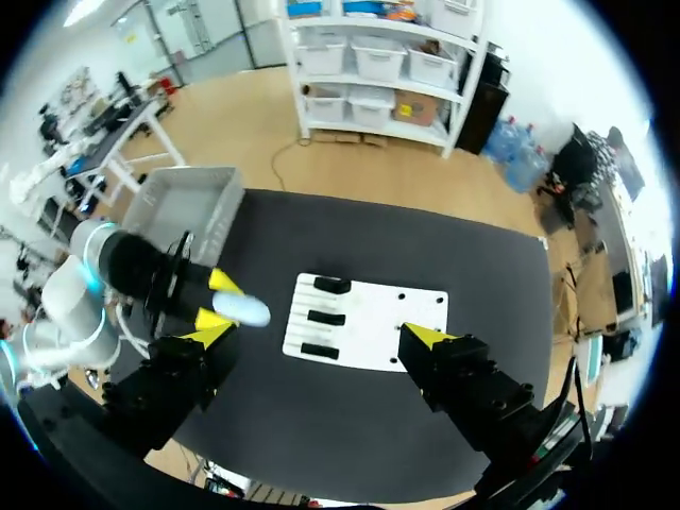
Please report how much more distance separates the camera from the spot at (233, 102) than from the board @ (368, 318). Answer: 1.737 m
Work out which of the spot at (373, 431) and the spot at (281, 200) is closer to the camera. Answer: The spot at (373, 431)
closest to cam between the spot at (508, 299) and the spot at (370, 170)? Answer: The spot at (508, 299)
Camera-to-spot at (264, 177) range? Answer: 1.548 m
